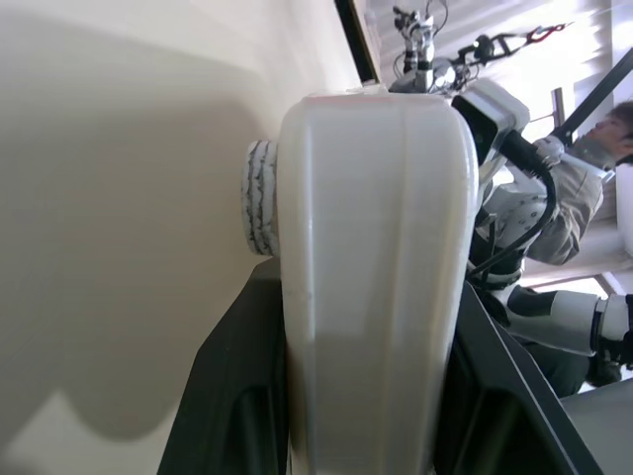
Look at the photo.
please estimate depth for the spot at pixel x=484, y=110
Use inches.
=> About 9 inches.
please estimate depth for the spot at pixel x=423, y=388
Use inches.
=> About 2 inches.
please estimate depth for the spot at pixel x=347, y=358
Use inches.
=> About 2 inches.
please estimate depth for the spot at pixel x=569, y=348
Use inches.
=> About 15 inches.
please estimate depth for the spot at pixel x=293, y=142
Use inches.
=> About 2 inches.
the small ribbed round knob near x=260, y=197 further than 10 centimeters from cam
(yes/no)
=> No
